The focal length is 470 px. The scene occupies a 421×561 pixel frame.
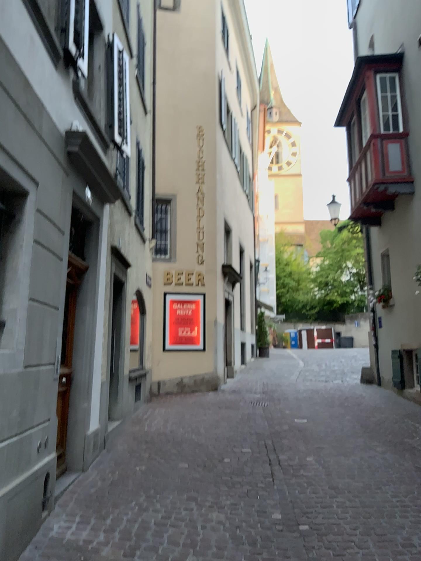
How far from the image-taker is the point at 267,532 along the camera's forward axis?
3457 mm

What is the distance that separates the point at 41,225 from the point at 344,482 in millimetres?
3566

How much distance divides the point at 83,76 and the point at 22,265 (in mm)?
2091

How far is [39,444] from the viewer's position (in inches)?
132

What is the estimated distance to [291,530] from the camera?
3502mm

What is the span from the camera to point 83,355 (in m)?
4.70

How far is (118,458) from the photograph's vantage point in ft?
16.0

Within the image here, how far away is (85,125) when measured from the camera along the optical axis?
4.30 meters

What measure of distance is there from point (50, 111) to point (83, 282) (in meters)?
1.84

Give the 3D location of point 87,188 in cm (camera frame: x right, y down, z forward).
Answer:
(-115, -84, 439)

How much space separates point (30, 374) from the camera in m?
3.12

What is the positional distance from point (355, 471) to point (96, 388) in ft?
9.10

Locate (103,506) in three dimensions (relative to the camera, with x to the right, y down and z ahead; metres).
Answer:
(-0.86, 1.80, 3.73)

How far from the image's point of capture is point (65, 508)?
365 cm

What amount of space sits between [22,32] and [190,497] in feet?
12.0

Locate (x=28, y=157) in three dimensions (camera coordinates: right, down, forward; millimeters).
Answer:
(-1147, -760, 2959)

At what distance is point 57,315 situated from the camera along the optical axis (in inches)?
146
